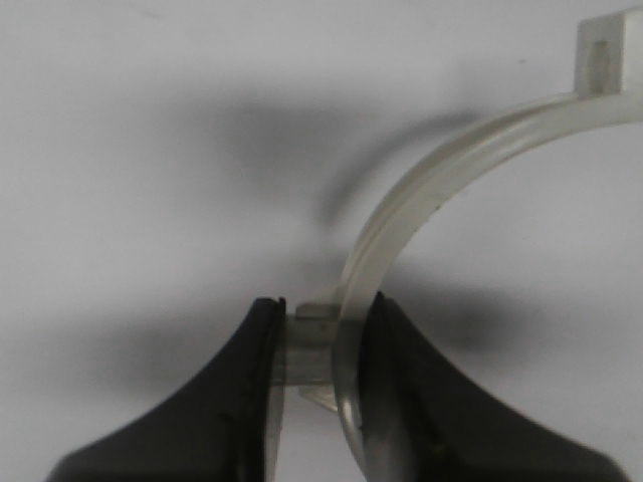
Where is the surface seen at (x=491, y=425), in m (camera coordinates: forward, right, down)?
(0.069, 0.024, 0.029)

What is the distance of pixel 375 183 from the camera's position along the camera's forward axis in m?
0.165

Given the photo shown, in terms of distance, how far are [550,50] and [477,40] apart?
1.04 inches

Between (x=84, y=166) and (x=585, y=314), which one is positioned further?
(x=585, y=314)

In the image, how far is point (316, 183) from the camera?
0.534 feet

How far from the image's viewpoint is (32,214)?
15.1cm

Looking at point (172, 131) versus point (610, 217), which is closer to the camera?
point (172, 131)

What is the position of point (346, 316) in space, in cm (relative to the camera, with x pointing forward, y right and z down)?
(11.2, 0.5, 2.2)

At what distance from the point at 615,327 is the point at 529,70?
0.325 feet

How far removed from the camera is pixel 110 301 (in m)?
0.157

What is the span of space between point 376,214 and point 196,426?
2.61 inches

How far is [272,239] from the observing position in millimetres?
162

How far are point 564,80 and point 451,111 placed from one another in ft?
0.138

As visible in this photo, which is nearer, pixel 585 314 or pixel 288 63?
pixel 288 63

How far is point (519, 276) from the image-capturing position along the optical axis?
0.573 ft

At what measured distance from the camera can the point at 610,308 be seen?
18.2 centimetres

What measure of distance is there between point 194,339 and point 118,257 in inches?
1.42

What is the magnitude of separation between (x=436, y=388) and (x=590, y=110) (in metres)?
0.062

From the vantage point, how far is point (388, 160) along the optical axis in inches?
6.50

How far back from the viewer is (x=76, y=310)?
0.156 m

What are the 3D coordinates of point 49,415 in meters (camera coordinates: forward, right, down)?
(0.158, -0.087, 0.062)
